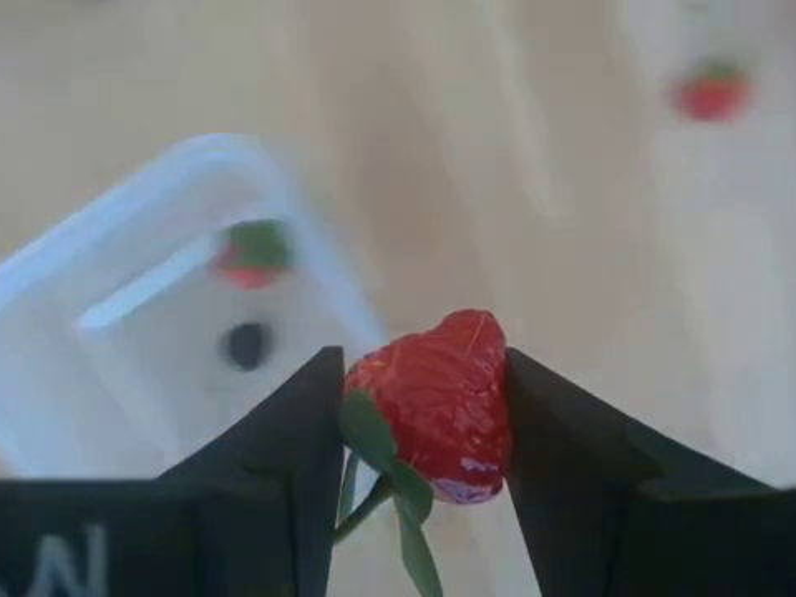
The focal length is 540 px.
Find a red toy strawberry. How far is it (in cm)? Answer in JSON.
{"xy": [251, 264], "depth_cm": 28.0}
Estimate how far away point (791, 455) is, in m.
0.302
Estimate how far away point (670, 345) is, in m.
0.289
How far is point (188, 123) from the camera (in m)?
0.266
